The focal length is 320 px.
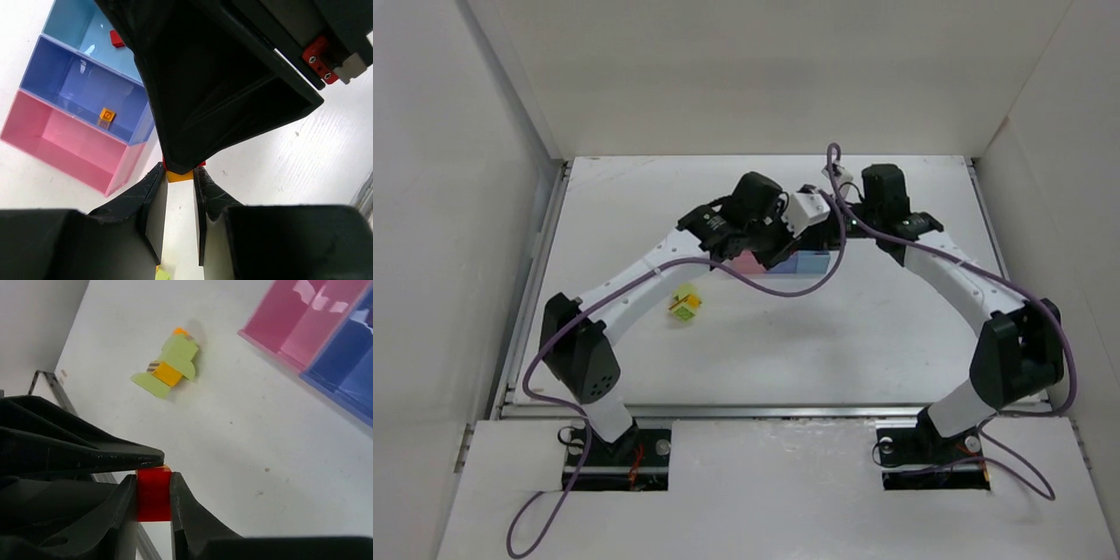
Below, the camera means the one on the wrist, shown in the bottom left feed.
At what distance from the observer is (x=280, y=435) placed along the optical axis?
333 mm

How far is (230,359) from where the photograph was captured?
0.385 m

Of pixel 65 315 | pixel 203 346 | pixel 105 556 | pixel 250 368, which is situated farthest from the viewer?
pixel 65 315

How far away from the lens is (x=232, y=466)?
1.210 feet

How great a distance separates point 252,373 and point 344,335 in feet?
0.417

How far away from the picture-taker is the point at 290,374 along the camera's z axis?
333 mm

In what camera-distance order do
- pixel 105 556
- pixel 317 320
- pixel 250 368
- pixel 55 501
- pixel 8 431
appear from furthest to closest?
pixel 250 368 → pixel 317 320 → pixel 55 501 → pixel 8 431 → pixel 105 556

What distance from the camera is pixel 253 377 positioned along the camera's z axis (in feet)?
1.186

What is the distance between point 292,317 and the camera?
1.047ft

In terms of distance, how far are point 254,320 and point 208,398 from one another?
0.133 metres

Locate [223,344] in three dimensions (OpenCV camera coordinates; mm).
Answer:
(45, -92, 395)

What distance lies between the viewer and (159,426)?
0.458m

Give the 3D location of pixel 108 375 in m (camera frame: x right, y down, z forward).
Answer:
(-0.141, -0.079, 0.561)

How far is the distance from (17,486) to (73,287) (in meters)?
0.696

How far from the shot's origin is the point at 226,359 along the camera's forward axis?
0.389 m

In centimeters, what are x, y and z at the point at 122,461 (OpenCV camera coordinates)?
(-2.9, 1.9, 14.1)

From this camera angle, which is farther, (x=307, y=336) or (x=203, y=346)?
(x=203, y=346)

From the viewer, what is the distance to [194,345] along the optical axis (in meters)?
0.397

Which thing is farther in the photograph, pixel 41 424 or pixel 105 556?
pixel 41 424

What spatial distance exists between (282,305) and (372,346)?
8.5 centimetres

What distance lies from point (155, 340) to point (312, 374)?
28.3 centimetres

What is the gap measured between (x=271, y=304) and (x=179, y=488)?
228 mm

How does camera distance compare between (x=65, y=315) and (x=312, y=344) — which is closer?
(x=312, y=344)
